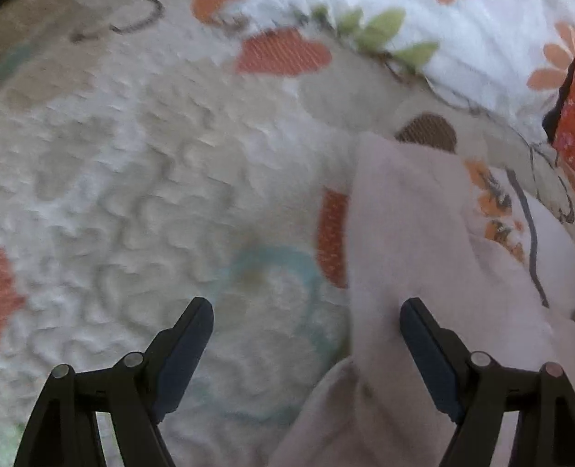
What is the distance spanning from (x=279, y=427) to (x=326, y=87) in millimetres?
238

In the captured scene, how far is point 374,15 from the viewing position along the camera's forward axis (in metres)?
0.204

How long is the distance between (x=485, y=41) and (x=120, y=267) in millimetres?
352

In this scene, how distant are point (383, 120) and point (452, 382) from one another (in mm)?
201

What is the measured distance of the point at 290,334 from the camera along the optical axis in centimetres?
13.7

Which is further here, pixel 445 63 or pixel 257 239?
pixel 445 63

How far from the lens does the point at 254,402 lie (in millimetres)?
119

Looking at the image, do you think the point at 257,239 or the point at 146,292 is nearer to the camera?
the point at 146,292

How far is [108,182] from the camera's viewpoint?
0.142 metres

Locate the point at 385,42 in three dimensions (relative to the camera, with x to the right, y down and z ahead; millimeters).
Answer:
(93, -188, 218)

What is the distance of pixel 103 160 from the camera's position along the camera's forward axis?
0.146 metres

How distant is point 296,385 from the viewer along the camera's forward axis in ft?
0.415

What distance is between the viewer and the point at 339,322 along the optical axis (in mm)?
144

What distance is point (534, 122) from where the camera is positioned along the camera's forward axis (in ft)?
0.767

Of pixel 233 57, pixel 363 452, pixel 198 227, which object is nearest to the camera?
pixel 363 452

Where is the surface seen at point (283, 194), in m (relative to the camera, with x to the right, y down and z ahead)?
(-0.002, -0.023, 0.168)

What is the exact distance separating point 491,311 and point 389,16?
267 mm

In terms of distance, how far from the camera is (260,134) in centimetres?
18.0

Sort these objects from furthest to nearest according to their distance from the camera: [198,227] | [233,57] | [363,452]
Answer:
[233,57], [198,227], [363,452]

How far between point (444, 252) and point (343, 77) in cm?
17.2

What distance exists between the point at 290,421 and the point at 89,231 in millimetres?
146

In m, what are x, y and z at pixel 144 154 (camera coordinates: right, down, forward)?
(-0.090, -0.048, 0.155)

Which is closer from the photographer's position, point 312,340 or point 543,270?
point 312,340
